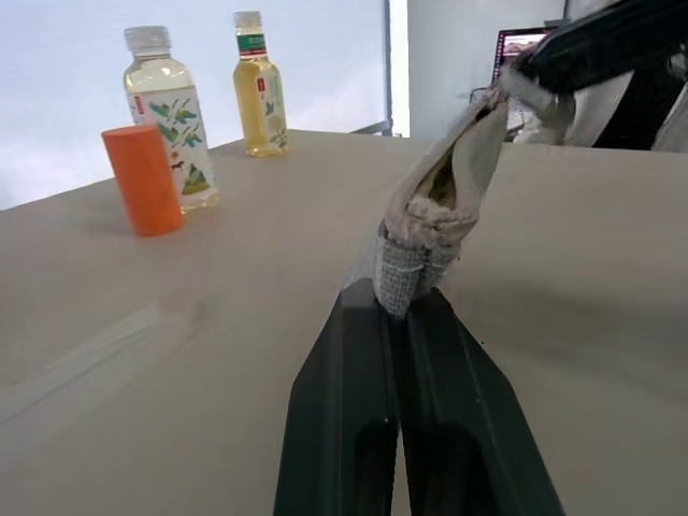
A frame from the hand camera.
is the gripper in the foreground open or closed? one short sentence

The gripper is closed, with its tips pinched together.

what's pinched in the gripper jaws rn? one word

Cloth

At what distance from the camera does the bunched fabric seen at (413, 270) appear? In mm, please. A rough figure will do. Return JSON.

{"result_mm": 73}

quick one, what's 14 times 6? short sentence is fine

14 times 6 is 84.

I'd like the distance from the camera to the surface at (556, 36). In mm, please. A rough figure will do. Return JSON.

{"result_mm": 168}

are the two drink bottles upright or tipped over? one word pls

Upright

